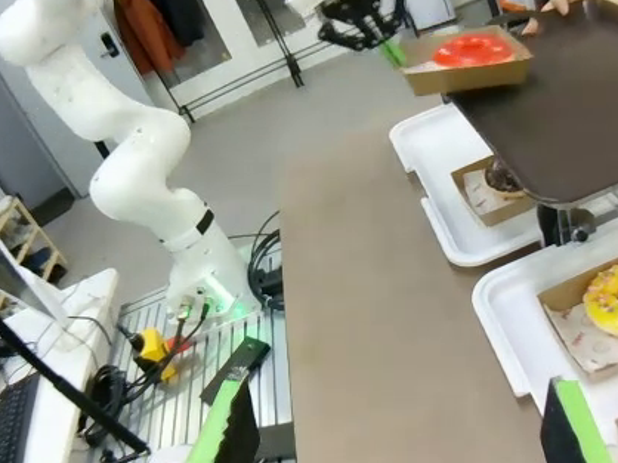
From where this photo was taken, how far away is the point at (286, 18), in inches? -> Somewhere near 165.0 inches.
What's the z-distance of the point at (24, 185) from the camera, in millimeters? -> Close to 4162 millimeters.
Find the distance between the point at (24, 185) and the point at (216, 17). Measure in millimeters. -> Just about 2143 millimeters.
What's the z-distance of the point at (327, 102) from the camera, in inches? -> 140.8 inches or so.
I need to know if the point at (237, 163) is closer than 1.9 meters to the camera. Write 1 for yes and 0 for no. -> 0
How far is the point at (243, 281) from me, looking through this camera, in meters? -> 1.091 meters, roughly.
